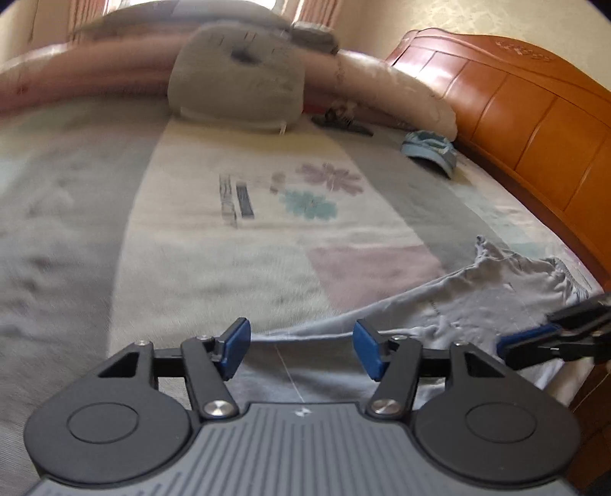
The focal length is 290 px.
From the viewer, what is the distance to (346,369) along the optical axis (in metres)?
0.177

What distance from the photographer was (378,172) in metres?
0.503

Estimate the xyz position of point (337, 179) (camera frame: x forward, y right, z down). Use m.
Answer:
(0.433, 0.054, -0.123)

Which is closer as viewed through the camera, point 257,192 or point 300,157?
point 257,192

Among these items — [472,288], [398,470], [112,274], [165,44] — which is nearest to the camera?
[398,470]

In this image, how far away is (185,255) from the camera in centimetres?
23.0

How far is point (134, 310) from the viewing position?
0.177 metres

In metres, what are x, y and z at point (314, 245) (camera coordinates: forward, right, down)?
(0.291, 0.011, -0.013)

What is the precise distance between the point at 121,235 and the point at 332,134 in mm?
534

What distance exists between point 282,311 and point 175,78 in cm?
52.9

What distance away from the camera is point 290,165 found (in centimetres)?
43.0

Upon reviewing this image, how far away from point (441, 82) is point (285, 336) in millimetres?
1471

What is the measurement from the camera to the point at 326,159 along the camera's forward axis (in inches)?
19.12

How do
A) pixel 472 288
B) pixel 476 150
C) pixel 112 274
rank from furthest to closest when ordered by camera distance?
1. pixel 476 150
2. pixel 472 288
3. pixel 112 274

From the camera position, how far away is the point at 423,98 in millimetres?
855

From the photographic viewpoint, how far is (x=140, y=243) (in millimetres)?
224

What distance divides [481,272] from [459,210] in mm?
214

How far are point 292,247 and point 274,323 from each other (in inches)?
3.70

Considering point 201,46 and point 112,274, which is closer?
point 112,274

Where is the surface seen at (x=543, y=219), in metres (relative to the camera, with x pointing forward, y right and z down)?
(0.699, 0.809, -0.131)

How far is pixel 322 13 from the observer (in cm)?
167.8

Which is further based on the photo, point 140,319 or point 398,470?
point 140,319

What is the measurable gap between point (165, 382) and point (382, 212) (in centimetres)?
33.8
